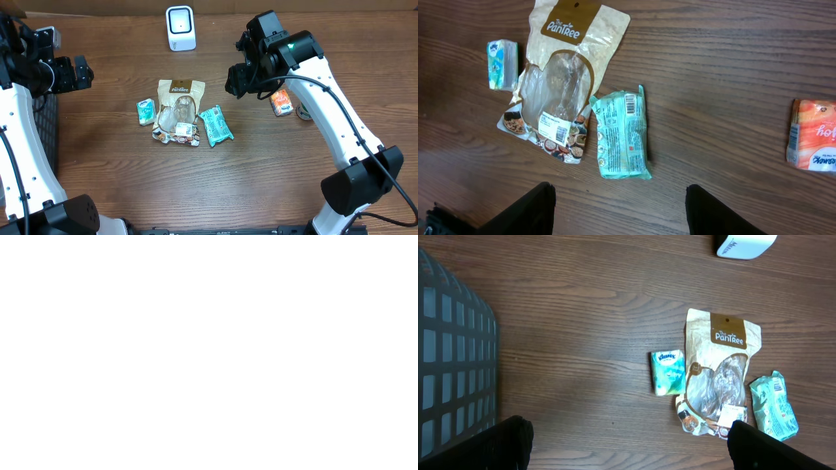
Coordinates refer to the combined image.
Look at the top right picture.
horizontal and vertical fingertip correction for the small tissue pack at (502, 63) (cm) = left by 18.3 / up by 1.3
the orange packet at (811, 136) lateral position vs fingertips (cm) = right by 19.1
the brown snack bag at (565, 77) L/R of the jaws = left
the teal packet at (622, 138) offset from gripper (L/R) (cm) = left by 0.5
